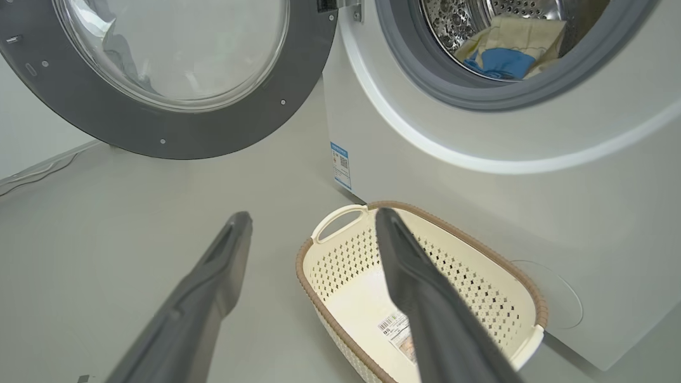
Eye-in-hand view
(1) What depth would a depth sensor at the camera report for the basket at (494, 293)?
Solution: Approximately 44.2 cm.
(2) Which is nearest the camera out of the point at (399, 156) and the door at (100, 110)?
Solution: That's the door at (100, 110).
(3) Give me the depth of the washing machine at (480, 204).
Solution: Depth: 44.9 cm.
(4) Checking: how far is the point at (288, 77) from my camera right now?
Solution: Its depth is about 47.1 cm.
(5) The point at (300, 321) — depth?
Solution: Roughly 51.3 cm.
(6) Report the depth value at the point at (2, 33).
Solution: 29.8 cm.
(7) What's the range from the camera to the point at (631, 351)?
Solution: Looks like 45.5 cm.
